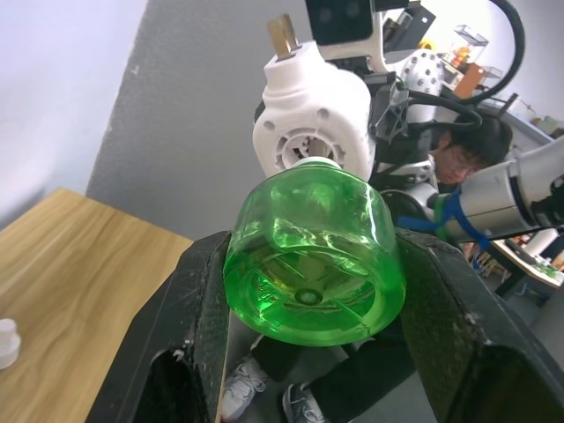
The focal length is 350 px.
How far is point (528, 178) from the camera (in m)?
0.28
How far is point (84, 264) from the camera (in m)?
0.43
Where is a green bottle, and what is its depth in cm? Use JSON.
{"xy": [314, 273], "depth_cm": 8.4}
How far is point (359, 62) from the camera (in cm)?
19.7
